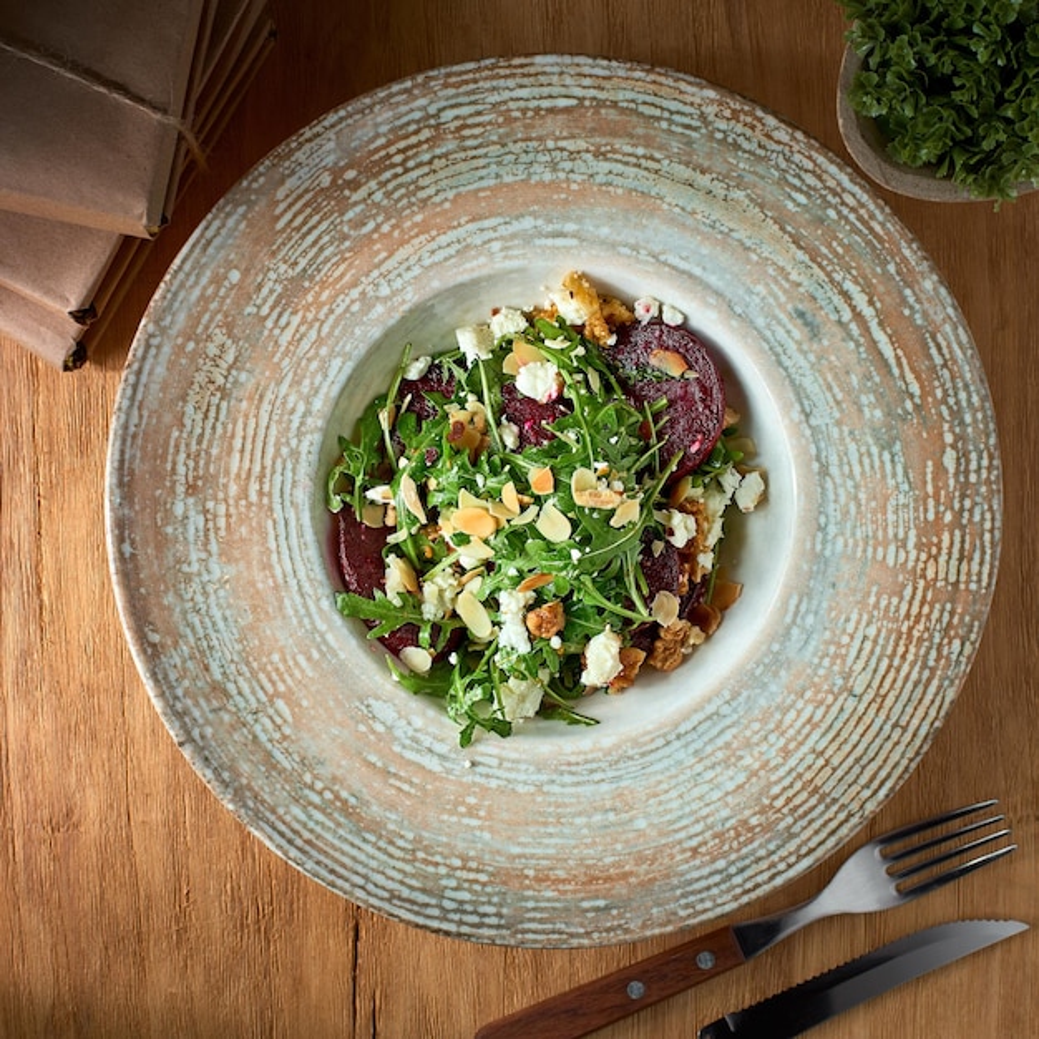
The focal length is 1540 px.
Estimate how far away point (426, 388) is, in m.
0.521
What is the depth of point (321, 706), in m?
0.496
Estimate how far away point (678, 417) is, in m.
0.508
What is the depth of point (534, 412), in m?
0.509
